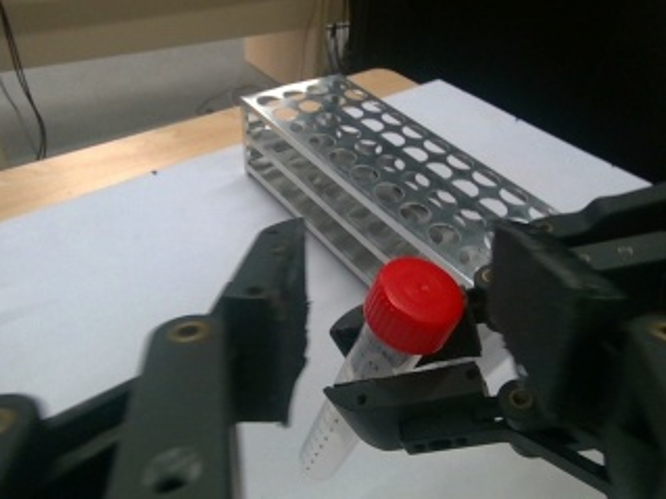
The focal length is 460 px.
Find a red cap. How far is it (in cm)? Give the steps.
Position in the image: (416, 295)
Endpoints: (393, 347), (434, 265)
Span in the image = √((434 - 393)² + (347 - 265)²) = 92 px
True span ≈ 2.1 cm
Distance from the camera = focal length × true span / span in the image = 460 × 2.1 / 92 = 10.5 cm
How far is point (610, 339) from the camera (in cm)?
7.2
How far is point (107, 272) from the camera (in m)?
0.307
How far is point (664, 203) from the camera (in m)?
0.121
